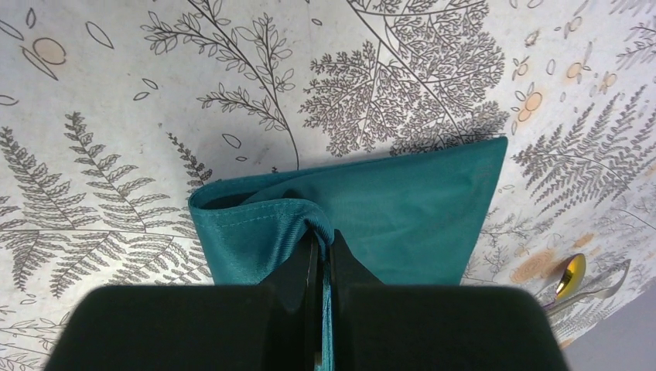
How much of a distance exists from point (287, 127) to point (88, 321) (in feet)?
0.358

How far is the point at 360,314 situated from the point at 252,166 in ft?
0.380

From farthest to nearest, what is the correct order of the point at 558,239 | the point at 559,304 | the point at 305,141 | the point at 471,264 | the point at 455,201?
the point at 559,304
the point at 558,239
the point at 471,264
the point at 455,201
the point at 305,141

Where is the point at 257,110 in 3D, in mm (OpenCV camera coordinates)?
(-27, -30, 126)

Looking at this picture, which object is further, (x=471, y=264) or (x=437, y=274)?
(x=471, y=264)

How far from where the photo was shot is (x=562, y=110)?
0.606ft

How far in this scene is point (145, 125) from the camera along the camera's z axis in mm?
115

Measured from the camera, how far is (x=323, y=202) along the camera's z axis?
157mm

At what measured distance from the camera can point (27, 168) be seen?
0.111m

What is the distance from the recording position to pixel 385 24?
12.2cm

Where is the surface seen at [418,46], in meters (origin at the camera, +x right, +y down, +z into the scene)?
(0.035, -0.057, 0.132)

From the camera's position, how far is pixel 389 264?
20.0 cm

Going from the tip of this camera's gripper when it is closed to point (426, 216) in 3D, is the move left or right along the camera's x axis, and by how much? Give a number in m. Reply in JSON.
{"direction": "right", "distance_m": 0.056}

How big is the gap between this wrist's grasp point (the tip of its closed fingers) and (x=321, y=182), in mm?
22

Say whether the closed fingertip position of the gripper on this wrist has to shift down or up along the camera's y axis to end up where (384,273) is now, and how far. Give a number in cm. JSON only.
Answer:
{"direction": "down", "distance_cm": 3.3}

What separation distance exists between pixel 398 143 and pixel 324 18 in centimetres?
6.8

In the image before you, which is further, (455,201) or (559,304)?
(559,304)

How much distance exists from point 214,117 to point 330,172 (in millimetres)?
55

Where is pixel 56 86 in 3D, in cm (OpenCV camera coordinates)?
(-8.3, -3.1, 10.0)

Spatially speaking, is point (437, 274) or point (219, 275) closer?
point (219, 275)

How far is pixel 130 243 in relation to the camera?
142mm

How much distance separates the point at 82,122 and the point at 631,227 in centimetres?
44.6

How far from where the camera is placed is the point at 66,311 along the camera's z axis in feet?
0.505

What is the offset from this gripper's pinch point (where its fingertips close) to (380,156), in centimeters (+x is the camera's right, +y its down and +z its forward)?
(2.7, -3.4, 1.1)

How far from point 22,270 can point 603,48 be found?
0.932ft

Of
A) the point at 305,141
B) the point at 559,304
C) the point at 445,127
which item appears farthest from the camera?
the point at 559,304

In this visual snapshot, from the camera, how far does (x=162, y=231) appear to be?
144 millimetres
